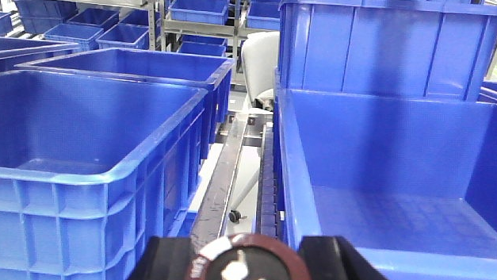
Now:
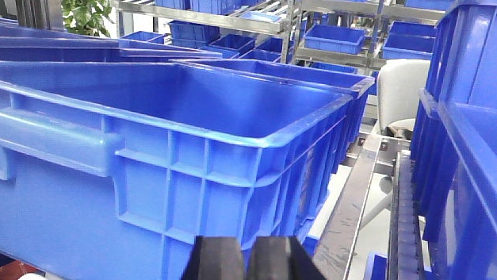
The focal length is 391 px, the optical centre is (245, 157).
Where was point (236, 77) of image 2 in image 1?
[93, 79]
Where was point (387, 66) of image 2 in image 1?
[248, 40]
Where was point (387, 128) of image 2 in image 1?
[255, 100]
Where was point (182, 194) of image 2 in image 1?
[40, 233]
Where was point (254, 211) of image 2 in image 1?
[115, 231]
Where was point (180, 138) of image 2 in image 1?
[26, 184]
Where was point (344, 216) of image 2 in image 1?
[213, 202]
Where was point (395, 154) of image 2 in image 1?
[262, 127]
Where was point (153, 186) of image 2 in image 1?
[8, 230]
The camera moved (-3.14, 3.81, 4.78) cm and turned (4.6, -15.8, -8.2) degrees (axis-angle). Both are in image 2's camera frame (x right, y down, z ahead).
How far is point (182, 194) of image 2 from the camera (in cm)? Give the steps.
Match in image 1: (40, 233)
Lens distortion: small
Corrected for the turn = (40, 233) rotated by (-4.6, 15.8, 8.2) degrees = (151, 237)
Disparity in y = 237 − 194 = 43 px
Pixels from centre = 237 − 157 = 80 px
Depth = (focal length × move down − pixels from centre × move ahead) ÷ disparity = (391 × 3.81 − 80 × 4.78) ÷ 43 = (1489.71 − 382.4) ÷ 43 = 1107.31 ÷ 43 = 25.8 cm
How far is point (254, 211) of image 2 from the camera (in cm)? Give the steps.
Match in image 1: (115, 231)
Lens distortion: small
Corrected for the turn = (115, 231) rotated by (-4.6, 15.8, 8.2) degrees = (215, 248)
Disparity in x = 215 − 254 = -39 px
Pixels from centre = 215 − 245 = -30 px
Depth = (focal length × move right − pixels from centre × move ahead) ÷ disparity = (391 × (-3.14) − (-30) × 4.78) ÷ (-39) = (-1227.74 − (-143.4)) ÷ (-39) = -1084.34 ÷ (-39) = 27.8 cm
